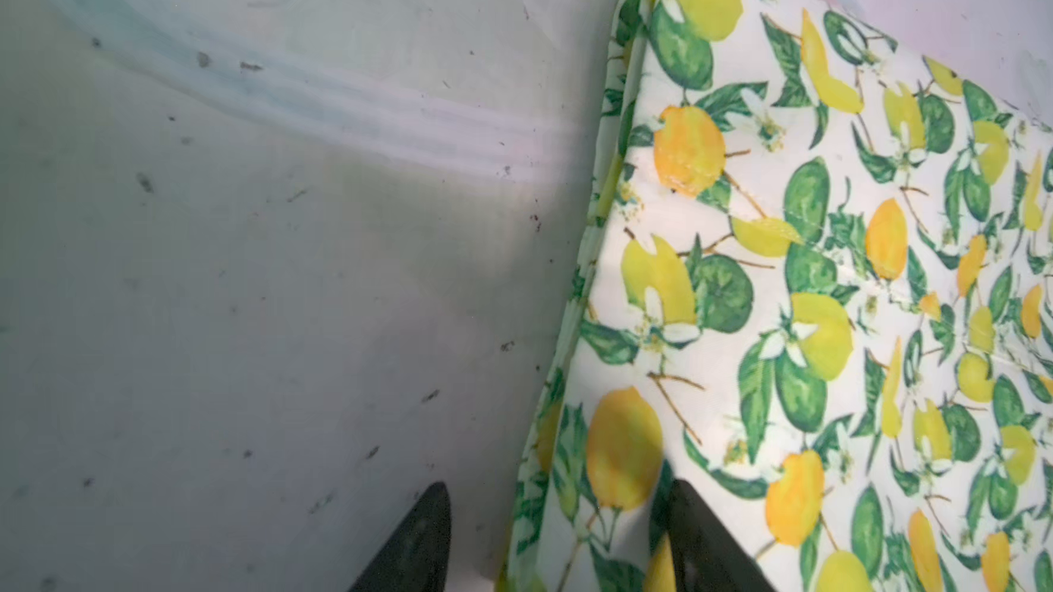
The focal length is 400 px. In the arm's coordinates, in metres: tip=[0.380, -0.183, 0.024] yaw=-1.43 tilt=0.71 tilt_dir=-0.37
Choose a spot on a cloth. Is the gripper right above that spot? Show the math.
Cloth: at (866, 280)
Where the gripper would land: (552, 499)
Offset right in the picture: about 0.107 m
Offset up in the picture: about 0.051 m
Picture right, in the arm's axes = (cos(yaw), sin(yaw)) = (cos(-1.43), sin(-1.43)) = (0.140, -0.990)
Picture up, in the arm's axes = (-sin(yaw), cos(yaw)) = (0.990, 0.140)
Move = offset right * picture right + offset up * picture up = 0.107 * (0.140, -0.990) + 0.051 * (0.990, 0.140) = (0.065, -0.099) m
Goal = tip + move = (0.380, -0.183) + (0.065, -0.099) = (0.445, -0.282) m
Distance to move = sqrt(0.065^2 + (-0.099)^2) = 0.118 m
Lined up (within 0.02 m)? 0.118 >= 0.02, so no
